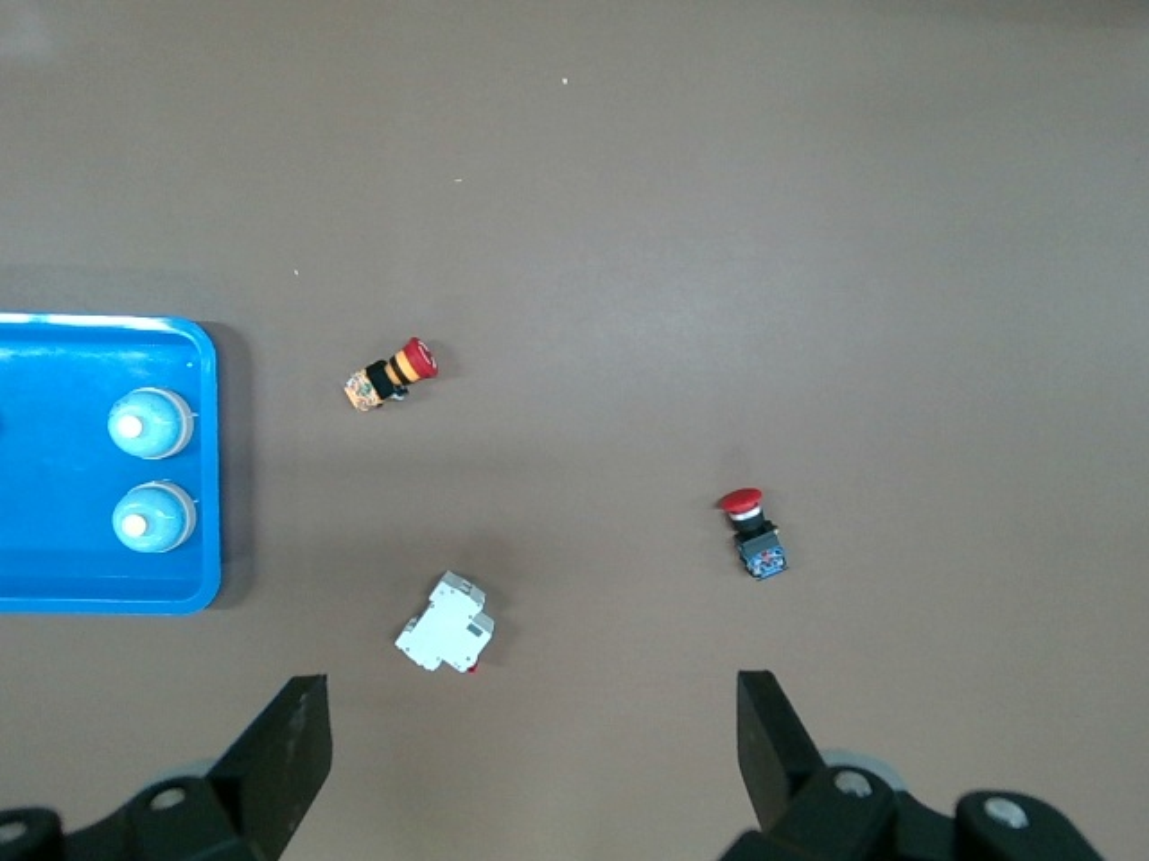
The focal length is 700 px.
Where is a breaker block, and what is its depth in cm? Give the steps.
Pixel: (446, 625)
Edge pixels: (425, 668), (478, 588)
Apparent size = √((478 - 425)² + (668 - 588)²) = 96 px
Actual size ≈ 8.3 cm
Distance from the camera = focal length × actual size / apparent size = 700 × 8.3 / 96 = 60.5 cm
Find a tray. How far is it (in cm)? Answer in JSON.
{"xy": [36, 343], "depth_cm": 61.7}
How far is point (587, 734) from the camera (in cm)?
66.6
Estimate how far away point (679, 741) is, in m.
0.67
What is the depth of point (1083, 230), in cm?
63.4
